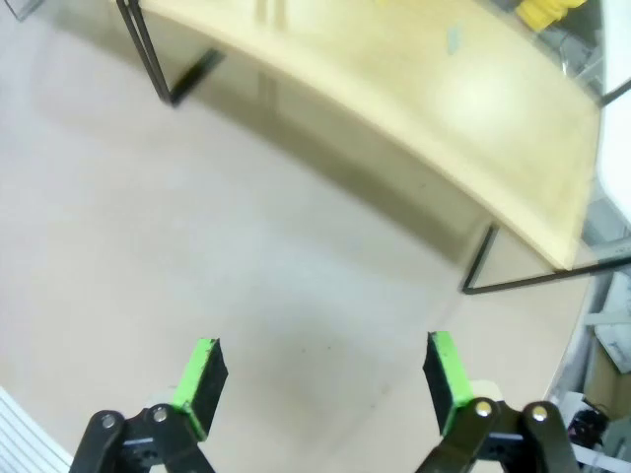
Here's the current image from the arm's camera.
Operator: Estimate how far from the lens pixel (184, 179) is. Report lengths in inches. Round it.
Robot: That's 14 in.
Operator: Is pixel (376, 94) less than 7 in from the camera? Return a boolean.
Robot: false
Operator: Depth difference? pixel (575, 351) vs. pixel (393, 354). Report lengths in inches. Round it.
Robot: Roughly 34 in.
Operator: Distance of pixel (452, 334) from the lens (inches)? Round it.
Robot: That's 15 in.
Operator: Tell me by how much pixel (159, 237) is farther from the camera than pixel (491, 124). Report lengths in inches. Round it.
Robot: About 5 in.
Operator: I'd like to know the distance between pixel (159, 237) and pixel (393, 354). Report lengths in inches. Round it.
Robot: Straight line: 11 in.
